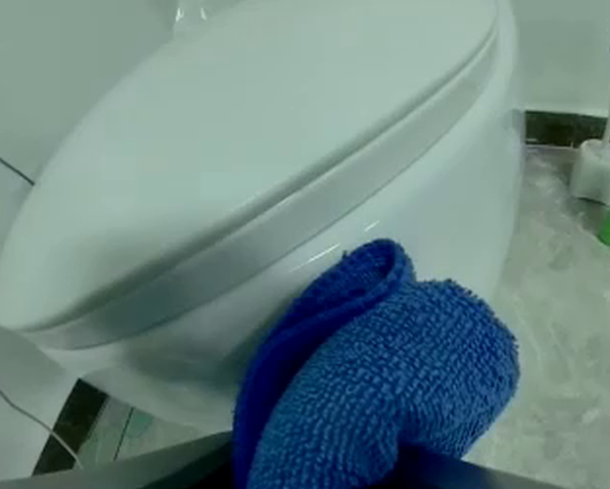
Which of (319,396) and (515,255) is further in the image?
(515,255)

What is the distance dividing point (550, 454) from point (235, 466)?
1.571 feet

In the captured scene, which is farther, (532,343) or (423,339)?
(532,343)

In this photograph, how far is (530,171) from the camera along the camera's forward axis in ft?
2.087

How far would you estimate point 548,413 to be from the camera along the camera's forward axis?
0.318 m

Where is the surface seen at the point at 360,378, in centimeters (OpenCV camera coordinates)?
(1.3, 3.0, 6.3)

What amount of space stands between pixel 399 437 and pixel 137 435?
673mm

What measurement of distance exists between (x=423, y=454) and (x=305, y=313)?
50 mm

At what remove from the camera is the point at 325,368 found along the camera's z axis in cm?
6.7

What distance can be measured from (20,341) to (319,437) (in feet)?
2.395

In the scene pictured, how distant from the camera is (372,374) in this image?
63 millimetres

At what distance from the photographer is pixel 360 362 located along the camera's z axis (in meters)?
0.065

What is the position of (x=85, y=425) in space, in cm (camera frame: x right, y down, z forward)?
(-52.9, 41.4, 51.8)

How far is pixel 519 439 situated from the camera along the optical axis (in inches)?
12.24

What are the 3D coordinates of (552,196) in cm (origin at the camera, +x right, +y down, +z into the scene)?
(55.6, -12.6, 56.7)

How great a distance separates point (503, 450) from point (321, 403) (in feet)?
1.464

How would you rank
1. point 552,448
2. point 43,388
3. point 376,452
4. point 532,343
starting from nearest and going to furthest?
point 376,452 < point 552,448 < point 532,343 < point 43,388

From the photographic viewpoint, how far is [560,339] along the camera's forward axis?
15.02 inches

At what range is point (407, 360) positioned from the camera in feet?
0.212

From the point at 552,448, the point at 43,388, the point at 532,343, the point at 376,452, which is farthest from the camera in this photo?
the point at 43,388

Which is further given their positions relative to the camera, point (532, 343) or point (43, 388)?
point (43, 388)

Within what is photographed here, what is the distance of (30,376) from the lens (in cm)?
44.8

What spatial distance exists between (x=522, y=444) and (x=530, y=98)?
769mm
